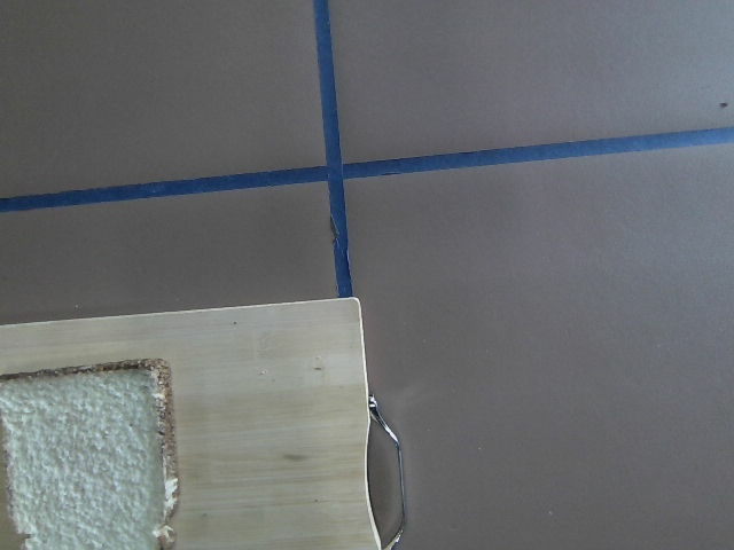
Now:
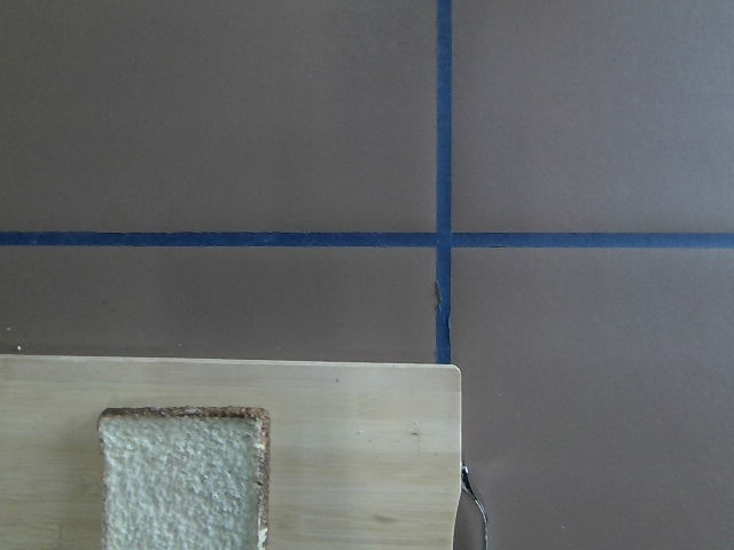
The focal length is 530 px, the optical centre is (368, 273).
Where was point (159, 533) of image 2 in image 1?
[66, 494]
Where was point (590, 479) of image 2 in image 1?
[502, 399]
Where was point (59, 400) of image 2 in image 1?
out of view
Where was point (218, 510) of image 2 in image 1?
[123, 464]
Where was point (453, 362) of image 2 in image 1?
[354, 295]
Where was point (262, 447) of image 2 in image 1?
[160, 396]
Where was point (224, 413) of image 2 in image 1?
[118, 365]
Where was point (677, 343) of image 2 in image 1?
[578, 253]
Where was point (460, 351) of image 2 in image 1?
[361, 283]
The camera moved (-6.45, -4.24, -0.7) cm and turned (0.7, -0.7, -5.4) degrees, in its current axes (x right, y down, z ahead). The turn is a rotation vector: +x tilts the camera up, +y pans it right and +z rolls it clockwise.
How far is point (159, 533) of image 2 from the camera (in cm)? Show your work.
In image 1: (66, 494)
Lens distortion: small
Without the rotation = (66, 494) rotated by (-0.7, 0.7, 5.4) degrees = (53, 471)
Disparity in x = 53 - 159 = -106 px
Pixels from centre = 53 - 368 = -315 px
Depth = (focal length * move right - pixels from centre * move ahead) / disparity = (530 * (-6.45) - (-315) * (-0.7)) / (-106) = (-3418.5 - 220.5) / (-106) = -3639 / (-106) = 34.3 cm
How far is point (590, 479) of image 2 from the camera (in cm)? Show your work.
In image 1: (502, 399)
Lens distortion: small
Without the rotation = (502, 399) rotated by (-0.7, 0.7, 5.4) degrees = (496, 419)
Disparity in x = 496 - 590 = -94 px
Pixels from centre = 496 - 368 = 128 px
Depth = (focal length * move right - pixels from centre * move ahead) / disparity = (530 * (-6.45) - 128 * (-0.7)) / (-94) = (-3418.5 - (-89.6)) / (-94) = -3328.9 / (-94) = 35.4 cm
